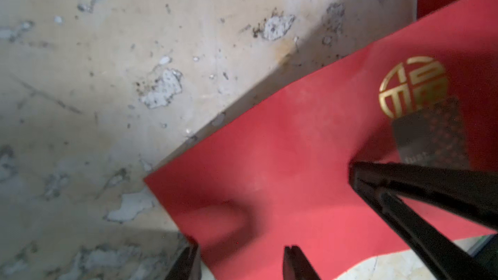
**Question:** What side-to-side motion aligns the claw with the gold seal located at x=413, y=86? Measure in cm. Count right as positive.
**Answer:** 7.6

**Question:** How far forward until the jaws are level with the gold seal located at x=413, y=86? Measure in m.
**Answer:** 0.040

